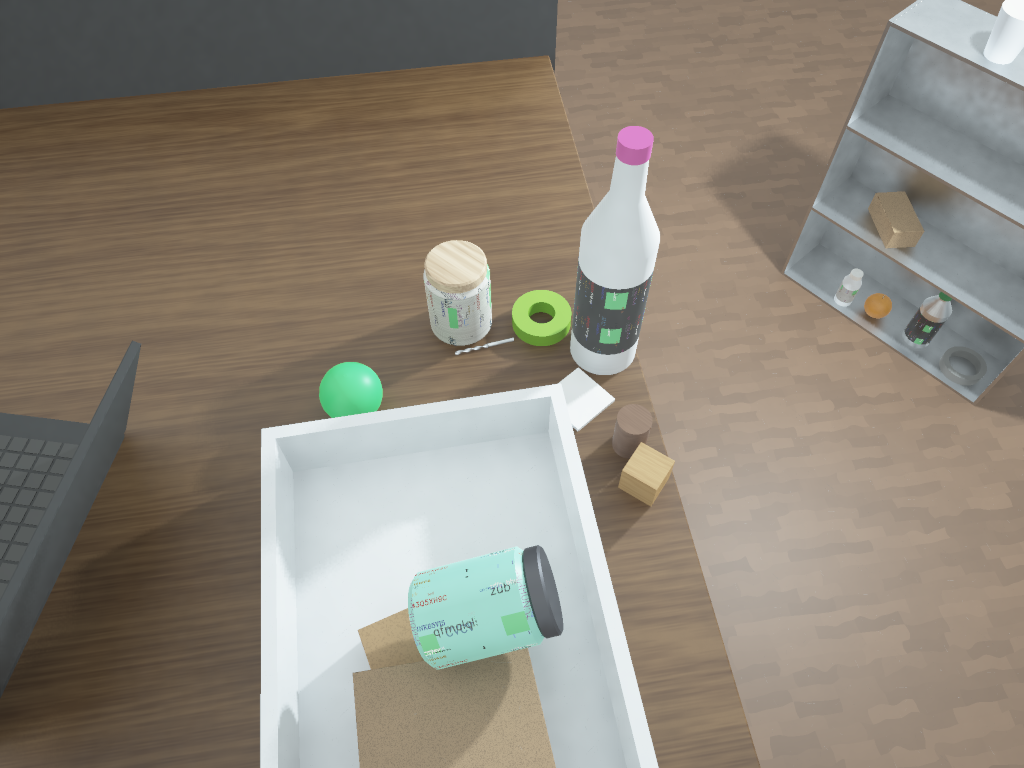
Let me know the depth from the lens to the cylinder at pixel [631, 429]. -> 780 mm
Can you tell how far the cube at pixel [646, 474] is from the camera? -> 767 mm
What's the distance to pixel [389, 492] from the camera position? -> 798 mm
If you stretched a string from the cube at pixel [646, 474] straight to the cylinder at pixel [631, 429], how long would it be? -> 48 mm
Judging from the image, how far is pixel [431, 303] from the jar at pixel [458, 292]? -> 46 mm
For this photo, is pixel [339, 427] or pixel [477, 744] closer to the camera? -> pixel [477, 744]
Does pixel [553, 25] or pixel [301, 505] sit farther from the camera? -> pixel [553, 25]
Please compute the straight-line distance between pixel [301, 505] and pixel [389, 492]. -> 90 mm
